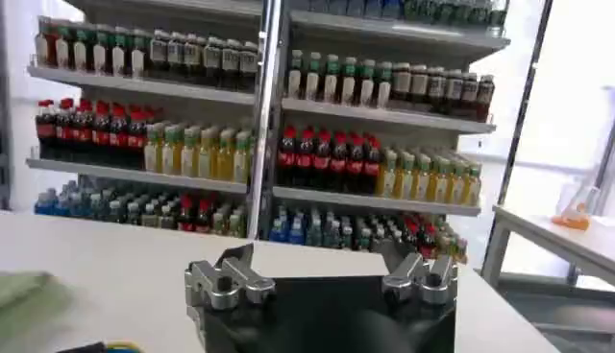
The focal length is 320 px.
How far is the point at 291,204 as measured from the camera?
1.59m

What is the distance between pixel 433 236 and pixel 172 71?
51.19 inches

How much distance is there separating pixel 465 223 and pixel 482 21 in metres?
1.10

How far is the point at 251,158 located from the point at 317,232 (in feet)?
1.38

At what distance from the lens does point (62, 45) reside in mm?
1233

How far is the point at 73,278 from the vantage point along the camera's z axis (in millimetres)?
420

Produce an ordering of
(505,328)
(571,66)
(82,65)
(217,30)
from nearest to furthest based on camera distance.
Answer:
(505,328), (82,65), (217,30), (571,66)

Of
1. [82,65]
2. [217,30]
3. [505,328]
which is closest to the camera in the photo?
[505,328]

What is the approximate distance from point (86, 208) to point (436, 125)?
149.7cm

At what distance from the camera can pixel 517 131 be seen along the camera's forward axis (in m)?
1.23

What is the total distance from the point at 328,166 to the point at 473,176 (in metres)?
0.63

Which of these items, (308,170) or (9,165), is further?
(9,165)

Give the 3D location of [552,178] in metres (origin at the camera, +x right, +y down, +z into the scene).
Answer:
(1.526, -0.025, 1.996)

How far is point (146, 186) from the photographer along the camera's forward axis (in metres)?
1.55

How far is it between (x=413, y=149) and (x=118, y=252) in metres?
1.41

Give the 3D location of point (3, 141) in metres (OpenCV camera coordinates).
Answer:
(-1.815, -0.244, 1.859)

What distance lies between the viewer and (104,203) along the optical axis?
132.8 centimetres

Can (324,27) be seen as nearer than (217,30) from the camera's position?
Yes

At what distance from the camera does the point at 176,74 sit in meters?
1.30

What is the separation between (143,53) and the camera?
1.25 meters

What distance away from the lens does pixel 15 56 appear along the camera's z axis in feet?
5.88

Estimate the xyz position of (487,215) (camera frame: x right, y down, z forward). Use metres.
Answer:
(1.049, 0.193, 1.882)

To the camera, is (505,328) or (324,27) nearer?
(505,328)
